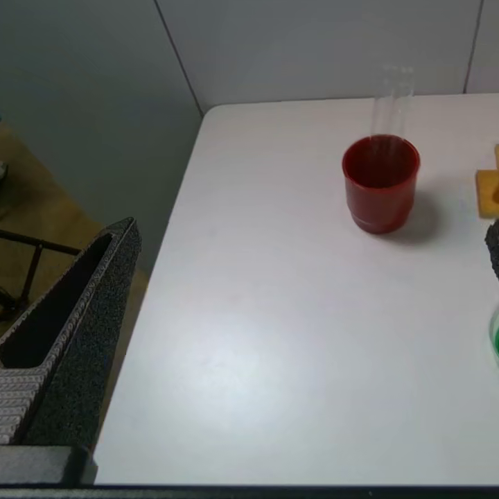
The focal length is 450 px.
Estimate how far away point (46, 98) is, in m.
0.77
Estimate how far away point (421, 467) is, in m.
0.40
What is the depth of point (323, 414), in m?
0.44
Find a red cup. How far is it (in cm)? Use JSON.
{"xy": [381, 160], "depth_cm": 52.3}
